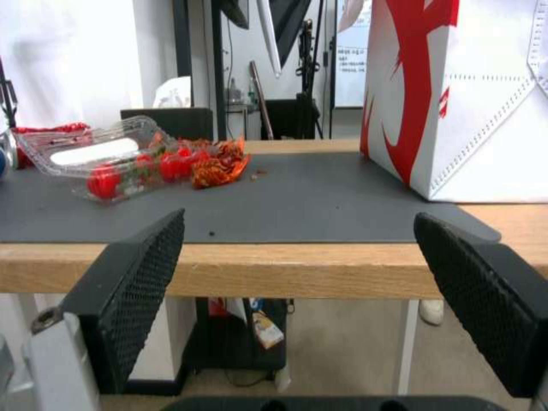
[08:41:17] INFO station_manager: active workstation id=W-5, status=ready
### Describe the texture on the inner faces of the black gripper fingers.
Fine bumpy grid texture

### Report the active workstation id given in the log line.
The active workstation id is W-5.

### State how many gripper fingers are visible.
Two fingers

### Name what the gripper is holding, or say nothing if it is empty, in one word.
Nothing

### How far away does the spot at [345, 115] sit from the point where this was shot? Reply in plain English.
105.2 inches from the camera.

